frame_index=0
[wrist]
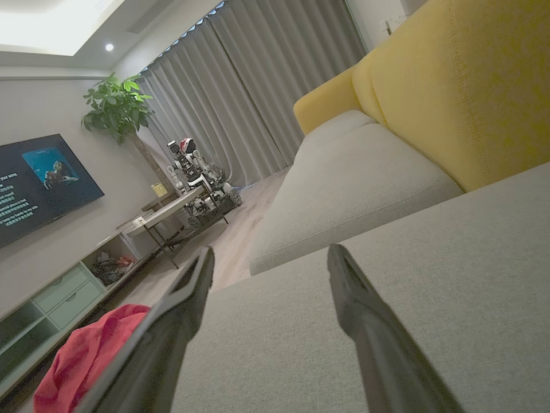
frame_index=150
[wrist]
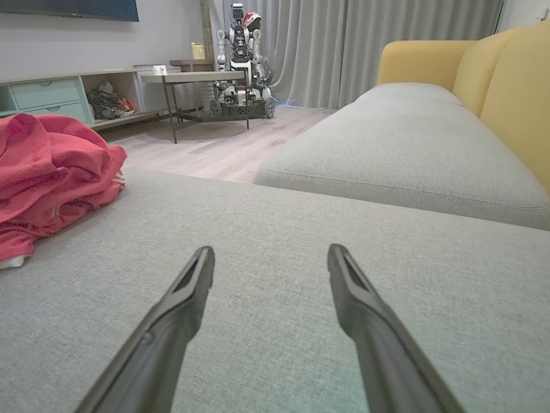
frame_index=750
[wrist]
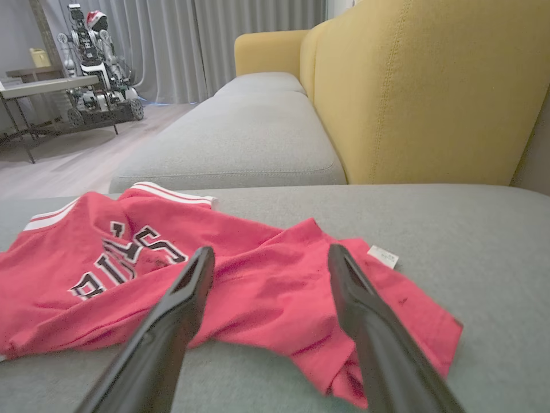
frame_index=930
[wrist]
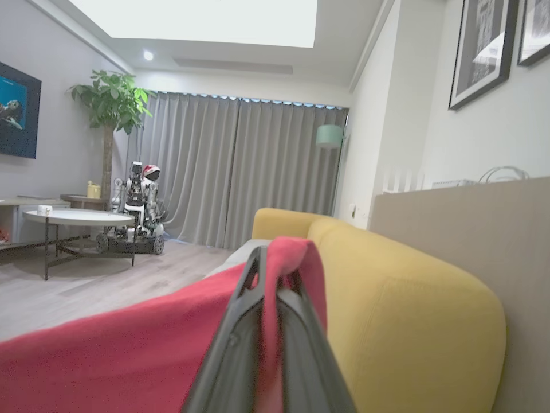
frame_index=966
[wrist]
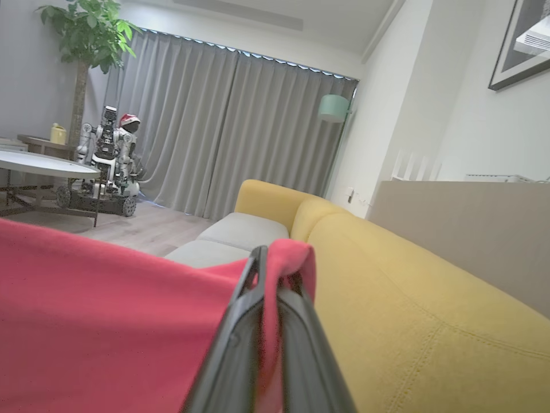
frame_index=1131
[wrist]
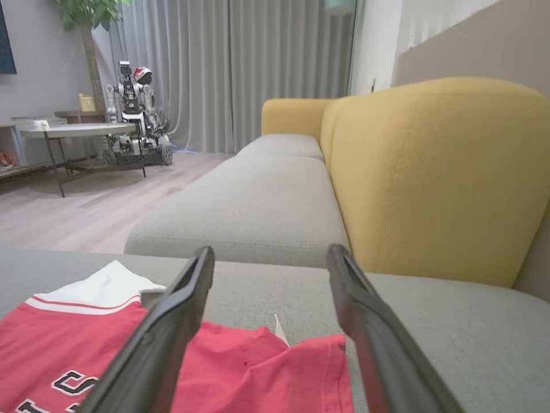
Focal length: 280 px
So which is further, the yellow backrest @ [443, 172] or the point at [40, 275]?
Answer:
the yellow backrest @ [443, 172]
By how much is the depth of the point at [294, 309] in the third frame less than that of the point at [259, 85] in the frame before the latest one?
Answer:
3.37 m
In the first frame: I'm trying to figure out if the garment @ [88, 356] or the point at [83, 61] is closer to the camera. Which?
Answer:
the garment @ [88, 356]
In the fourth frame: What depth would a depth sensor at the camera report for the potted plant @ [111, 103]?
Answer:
around 3.22 m
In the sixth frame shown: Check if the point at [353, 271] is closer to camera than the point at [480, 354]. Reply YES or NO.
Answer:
YES
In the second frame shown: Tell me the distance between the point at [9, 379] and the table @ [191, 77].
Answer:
around 2.14 m
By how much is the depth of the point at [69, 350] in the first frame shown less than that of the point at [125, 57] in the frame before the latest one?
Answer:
3.19 m
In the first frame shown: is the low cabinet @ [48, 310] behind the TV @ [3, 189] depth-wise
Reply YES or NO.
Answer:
NO
